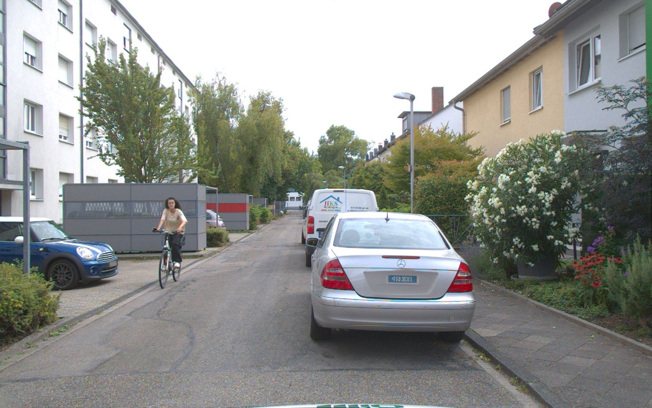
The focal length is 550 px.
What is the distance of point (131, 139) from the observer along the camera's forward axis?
20.9 metres

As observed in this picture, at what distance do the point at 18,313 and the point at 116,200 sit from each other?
43.1 feet

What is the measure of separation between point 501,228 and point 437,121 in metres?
26.3

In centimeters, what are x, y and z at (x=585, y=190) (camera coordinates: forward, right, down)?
(914, 424, -17)

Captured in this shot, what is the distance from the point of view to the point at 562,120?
50.0ft

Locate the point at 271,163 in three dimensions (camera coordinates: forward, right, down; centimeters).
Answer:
(4979, -546, -326)

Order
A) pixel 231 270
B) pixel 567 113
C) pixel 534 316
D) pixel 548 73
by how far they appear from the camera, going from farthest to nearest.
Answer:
pixel 548 73 → pixel 567 113 → pixel 231 270 → pixel 534 316

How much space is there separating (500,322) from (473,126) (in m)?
17.3

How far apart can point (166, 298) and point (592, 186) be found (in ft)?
23.8

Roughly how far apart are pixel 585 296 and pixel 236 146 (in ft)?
137

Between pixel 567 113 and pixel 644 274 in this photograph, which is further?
pixel 567 113

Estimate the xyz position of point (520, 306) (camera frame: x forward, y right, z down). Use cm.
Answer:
(798, 275, 147)

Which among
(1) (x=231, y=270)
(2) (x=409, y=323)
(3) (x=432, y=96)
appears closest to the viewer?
(2) (x=409, y=323)

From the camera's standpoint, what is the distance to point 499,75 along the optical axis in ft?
64.0

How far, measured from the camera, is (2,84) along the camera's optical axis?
22209mm

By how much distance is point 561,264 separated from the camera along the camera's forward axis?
11449 mm

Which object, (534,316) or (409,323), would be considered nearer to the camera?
(409,323)

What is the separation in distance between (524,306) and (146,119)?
1917cm

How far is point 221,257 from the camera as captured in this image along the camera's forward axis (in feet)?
59.0

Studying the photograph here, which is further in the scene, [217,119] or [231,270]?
[217,119]

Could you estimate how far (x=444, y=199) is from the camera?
1508 centimetres

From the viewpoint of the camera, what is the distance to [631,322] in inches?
246

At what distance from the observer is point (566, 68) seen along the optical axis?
587 inches
